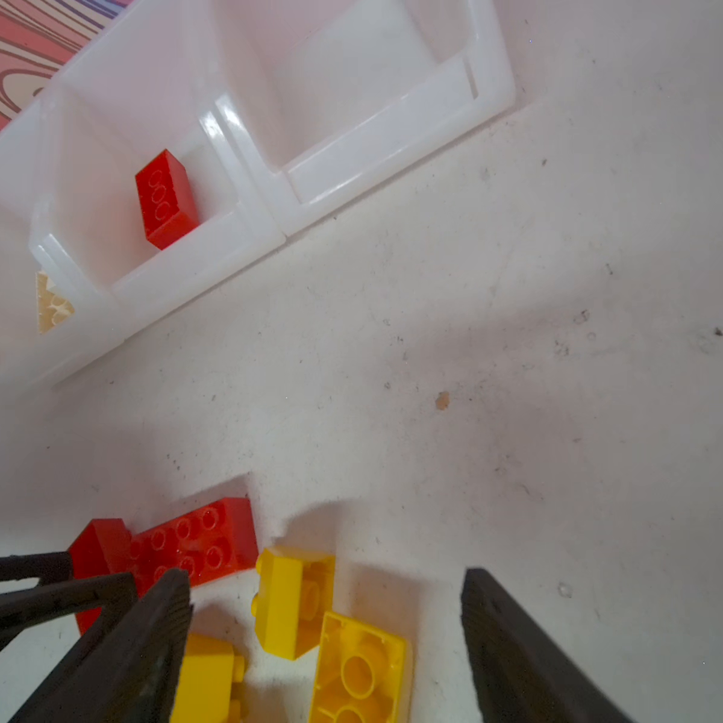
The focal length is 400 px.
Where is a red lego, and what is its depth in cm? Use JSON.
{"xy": [164, 184], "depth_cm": 28.2}
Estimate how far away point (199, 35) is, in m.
0.208
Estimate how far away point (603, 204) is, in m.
0.174
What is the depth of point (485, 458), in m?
0.166
